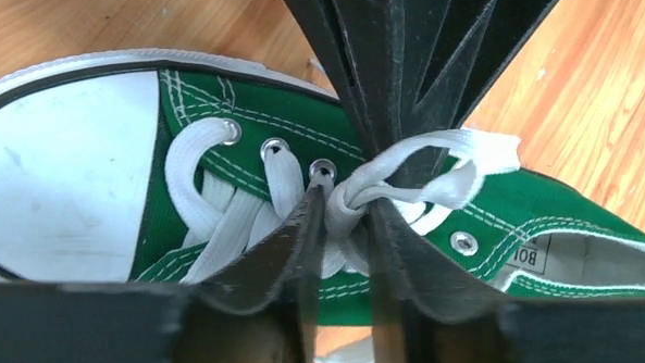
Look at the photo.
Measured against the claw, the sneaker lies left.
